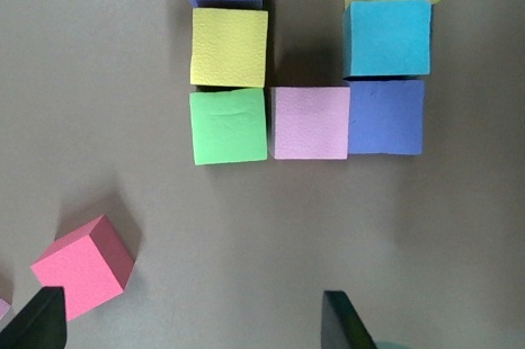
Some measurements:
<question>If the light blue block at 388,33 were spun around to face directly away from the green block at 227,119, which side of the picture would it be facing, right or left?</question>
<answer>Right.</answer>
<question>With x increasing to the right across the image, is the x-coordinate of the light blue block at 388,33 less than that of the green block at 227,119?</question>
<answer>No.</answer>
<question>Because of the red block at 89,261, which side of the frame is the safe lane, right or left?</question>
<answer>Right.</answer>
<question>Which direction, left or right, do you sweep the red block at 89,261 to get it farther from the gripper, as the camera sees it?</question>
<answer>Left.</answer>
